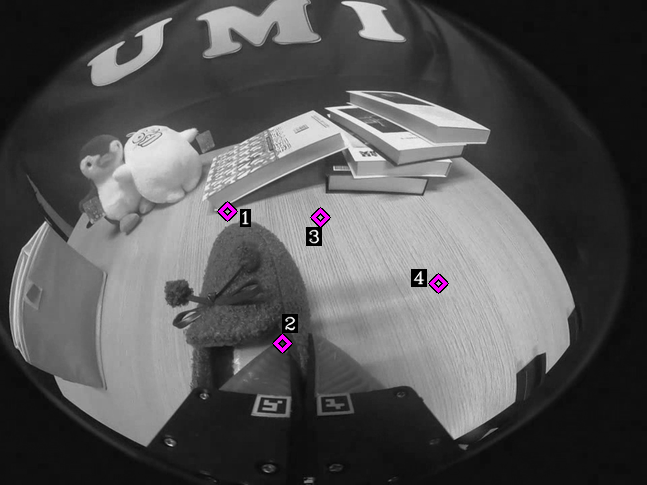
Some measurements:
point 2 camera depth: 12.6 centimeters
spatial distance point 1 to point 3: 15.0 centimeters
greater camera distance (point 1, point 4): Point 1
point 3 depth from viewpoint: 30.4 centimeters
